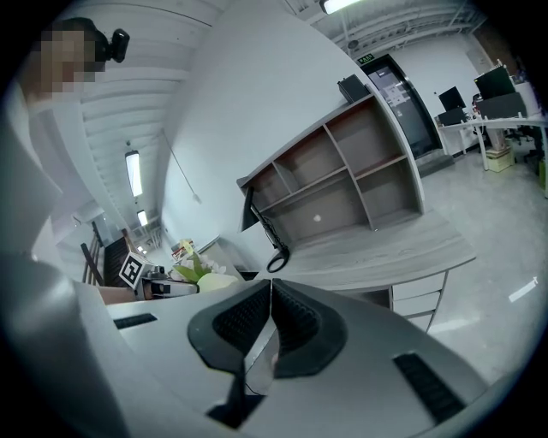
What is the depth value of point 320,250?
677 mm

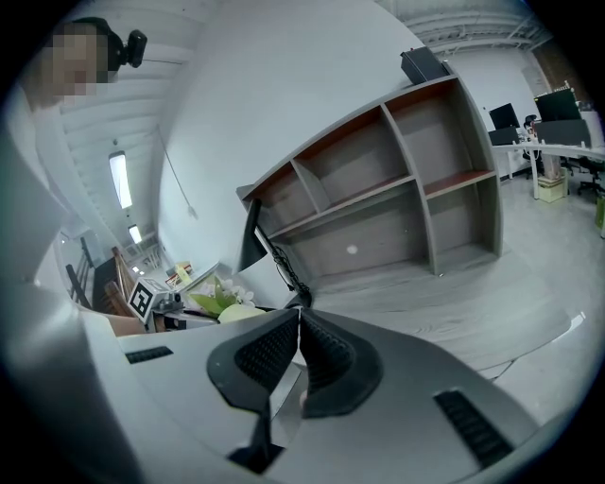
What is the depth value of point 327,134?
365 mm

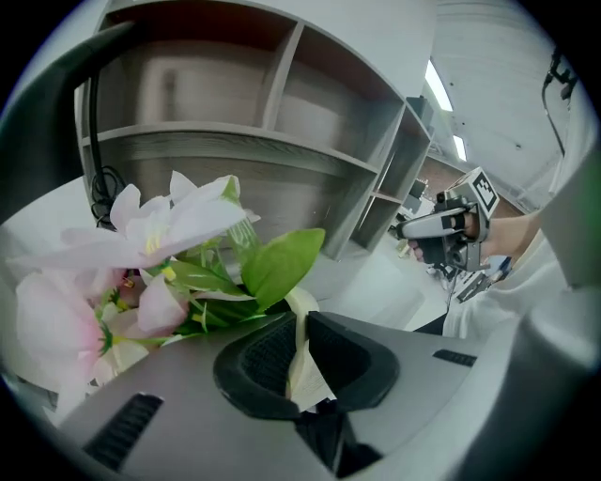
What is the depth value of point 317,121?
315 mm

